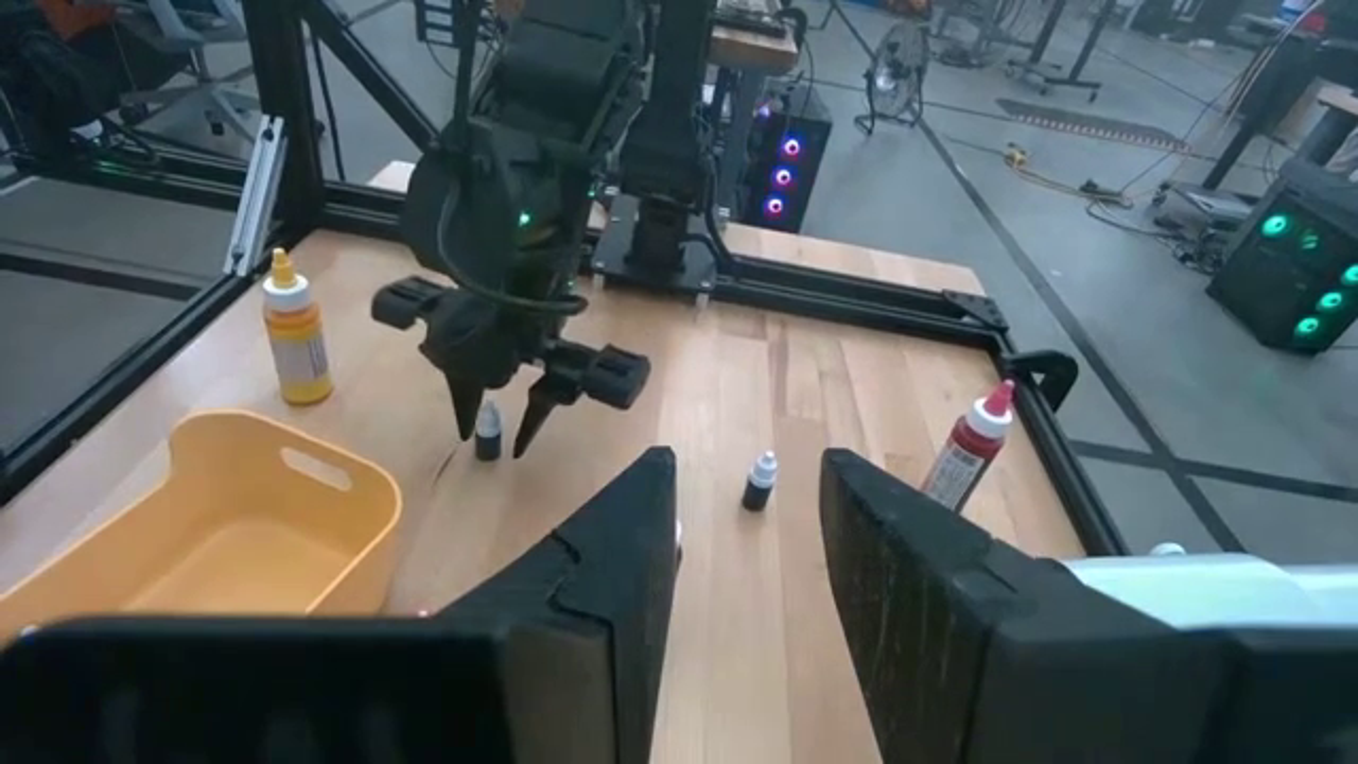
1. how far away is the small bottle at x=972, y=444 from the camera in this shot
1. 110 centimetres 2. 49 centimetres 3. 33 centimetres 4. 73 centimetres
2
